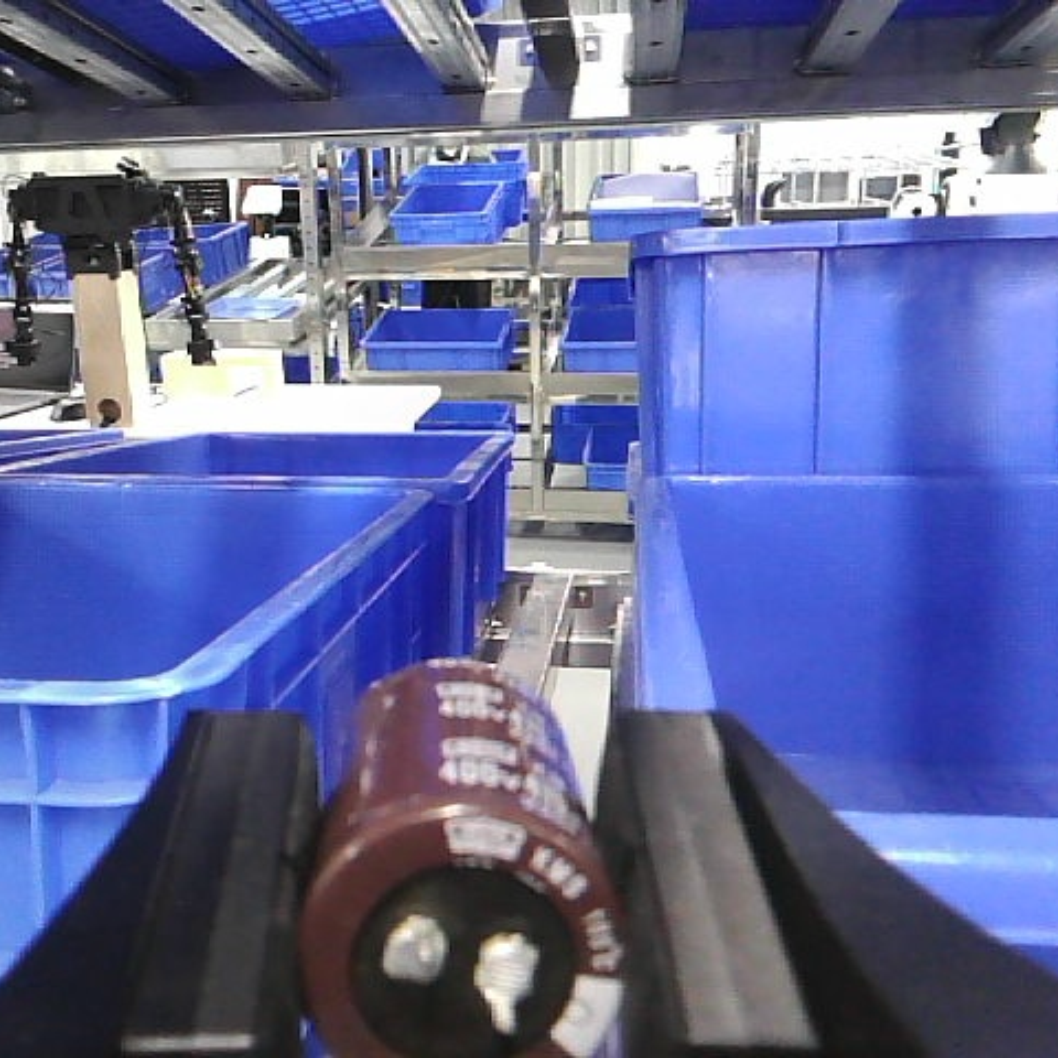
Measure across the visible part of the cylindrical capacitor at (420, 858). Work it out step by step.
True size ≈ 2.5 cm
Opposite edges: (314, 858), (600, 858)
Apparent size = 600 - 314 = 286 px
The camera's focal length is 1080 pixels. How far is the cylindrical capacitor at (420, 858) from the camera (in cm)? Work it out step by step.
Depth = focal length · true size / apparent size = 1080 · 2.5 / 286 = 9.4 cm
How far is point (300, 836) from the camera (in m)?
0.096
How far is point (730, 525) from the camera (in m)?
0.601
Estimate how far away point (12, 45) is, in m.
0.914
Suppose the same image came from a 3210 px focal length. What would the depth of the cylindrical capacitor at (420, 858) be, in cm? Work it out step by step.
Depth = focal length · true size / apparent size = 3210 · 2.5 / 286 = 28.1 cm
